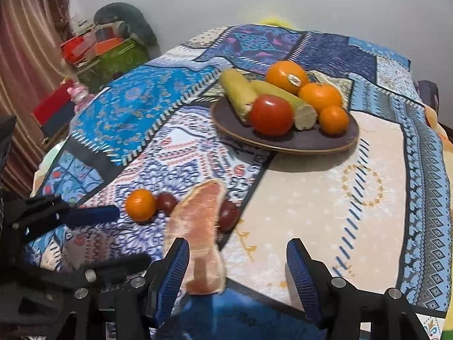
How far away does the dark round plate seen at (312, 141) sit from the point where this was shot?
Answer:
The camera is 21.8 centimeters from the dark round plate seen at (312, 141).
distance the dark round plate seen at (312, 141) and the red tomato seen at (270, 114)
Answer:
Best guess: 6.2 centimeters.
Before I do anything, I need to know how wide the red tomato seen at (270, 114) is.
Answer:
Roughly 4.5 centimeters.
